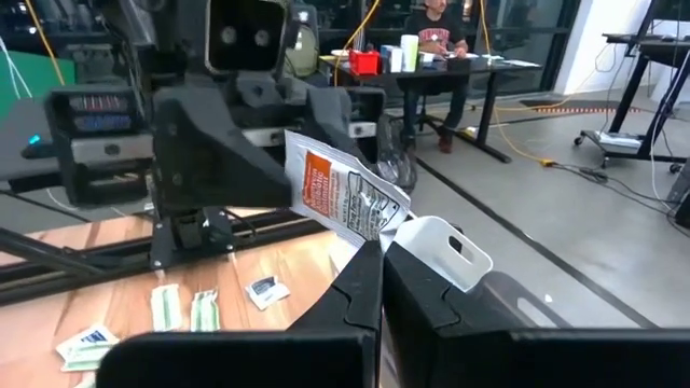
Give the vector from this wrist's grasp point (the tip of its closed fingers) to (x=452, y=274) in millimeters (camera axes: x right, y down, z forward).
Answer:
(143, 105, 427)

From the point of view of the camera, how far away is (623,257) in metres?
1.963

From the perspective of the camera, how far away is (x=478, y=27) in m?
3.286

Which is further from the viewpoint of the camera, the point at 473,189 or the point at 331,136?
the point at 473,189

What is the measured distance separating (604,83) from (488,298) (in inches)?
208.16

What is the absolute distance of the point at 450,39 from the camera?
2747 mm

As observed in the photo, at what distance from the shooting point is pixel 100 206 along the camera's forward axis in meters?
0.166

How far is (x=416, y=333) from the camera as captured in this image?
0.067 metres

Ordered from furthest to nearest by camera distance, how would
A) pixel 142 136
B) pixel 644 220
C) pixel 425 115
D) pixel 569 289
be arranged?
1. pixel 425 115
2. pixel 644 220
3. pixel 569 289
4. pixel 142 136

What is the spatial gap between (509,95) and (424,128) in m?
1.905

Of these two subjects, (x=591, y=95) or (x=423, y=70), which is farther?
(x=591, y=95)

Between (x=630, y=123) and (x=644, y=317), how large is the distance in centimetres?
271.6

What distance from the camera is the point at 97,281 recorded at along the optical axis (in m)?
0.508

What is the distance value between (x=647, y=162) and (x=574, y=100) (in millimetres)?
1787

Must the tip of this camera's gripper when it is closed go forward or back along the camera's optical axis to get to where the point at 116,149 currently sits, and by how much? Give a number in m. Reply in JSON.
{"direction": "forward", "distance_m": 0.051}

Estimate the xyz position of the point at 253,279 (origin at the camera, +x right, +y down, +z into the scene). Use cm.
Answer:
(-15.0, 13.0, 53.0)

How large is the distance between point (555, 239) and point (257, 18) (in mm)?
2312

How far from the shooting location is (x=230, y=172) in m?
0.150

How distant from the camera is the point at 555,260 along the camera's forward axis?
1917 mm

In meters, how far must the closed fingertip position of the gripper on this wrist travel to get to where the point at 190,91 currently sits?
0.117

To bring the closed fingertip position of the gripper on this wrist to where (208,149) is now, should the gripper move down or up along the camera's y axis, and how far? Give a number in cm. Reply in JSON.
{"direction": "up", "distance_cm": 3.9}

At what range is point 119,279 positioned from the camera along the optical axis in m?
0.519

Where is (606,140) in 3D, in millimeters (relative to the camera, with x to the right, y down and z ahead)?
(2239, -472, 3044)

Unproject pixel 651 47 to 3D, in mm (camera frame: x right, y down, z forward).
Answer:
(2141, -1046, 2472)

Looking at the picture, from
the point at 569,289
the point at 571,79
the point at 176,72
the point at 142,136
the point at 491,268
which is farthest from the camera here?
the point at 571,79

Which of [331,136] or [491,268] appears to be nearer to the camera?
[331,136]

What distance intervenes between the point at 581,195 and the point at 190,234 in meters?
2.809
